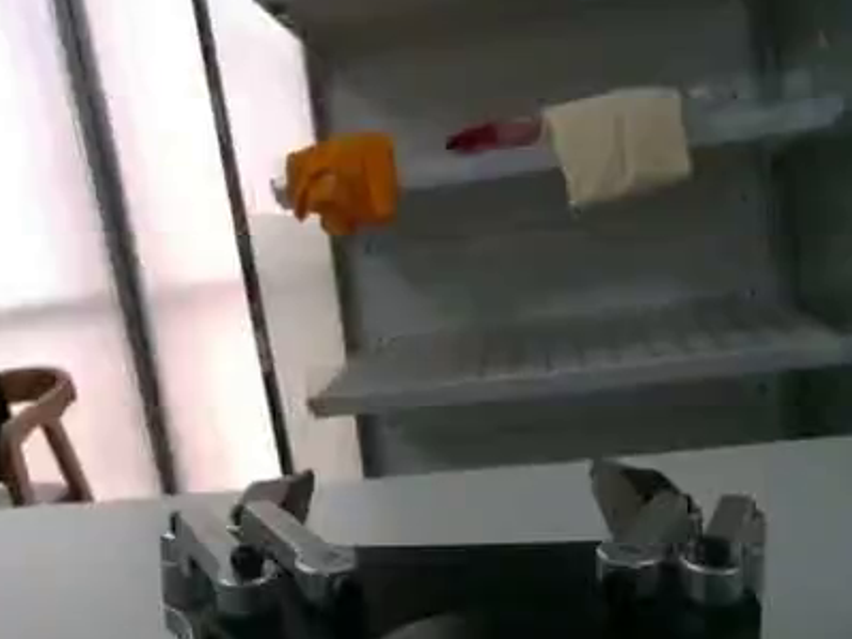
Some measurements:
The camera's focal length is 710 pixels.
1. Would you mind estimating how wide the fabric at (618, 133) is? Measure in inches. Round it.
8 in
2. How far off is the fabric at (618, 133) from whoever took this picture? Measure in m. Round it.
1.08 m
